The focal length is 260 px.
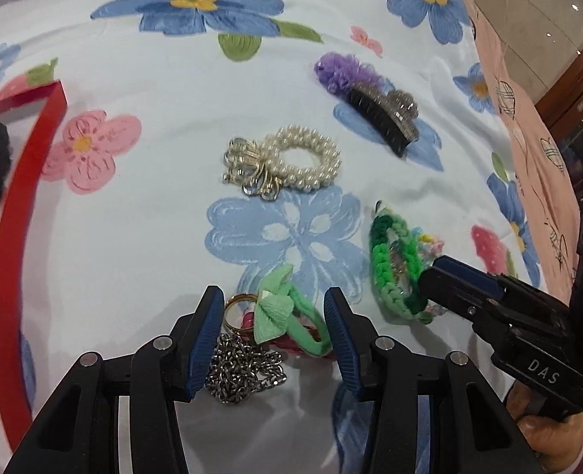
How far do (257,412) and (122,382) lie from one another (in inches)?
2.96

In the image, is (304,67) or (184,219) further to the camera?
(304,67)

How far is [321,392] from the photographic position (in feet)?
0.41

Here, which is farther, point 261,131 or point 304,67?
point 304,67

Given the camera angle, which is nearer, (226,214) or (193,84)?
(226,214)

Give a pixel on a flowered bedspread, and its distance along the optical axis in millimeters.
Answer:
(167, 87), 174 millimeters

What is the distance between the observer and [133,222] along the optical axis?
0.427 ft

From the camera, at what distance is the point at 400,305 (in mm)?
153

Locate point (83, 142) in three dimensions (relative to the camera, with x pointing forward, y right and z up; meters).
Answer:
(0.135, -0.147, 0.067)

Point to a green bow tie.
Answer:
[286,317]

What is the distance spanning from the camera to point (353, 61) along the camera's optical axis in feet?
0.83

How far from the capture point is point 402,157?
0.789 ft

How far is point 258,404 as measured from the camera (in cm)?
11.3

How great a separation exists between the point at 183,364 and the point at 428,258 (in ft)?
0.63

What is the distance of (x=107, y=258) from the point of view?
117mm

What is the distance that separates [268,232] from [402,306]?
9.7 cm

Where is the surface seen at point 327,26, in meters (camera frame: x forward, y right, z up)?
(0.335, 0.069, 0.352)

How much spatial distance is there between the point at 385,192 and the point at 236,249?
0.13m

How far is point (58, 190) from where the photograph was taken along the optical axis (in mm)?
117
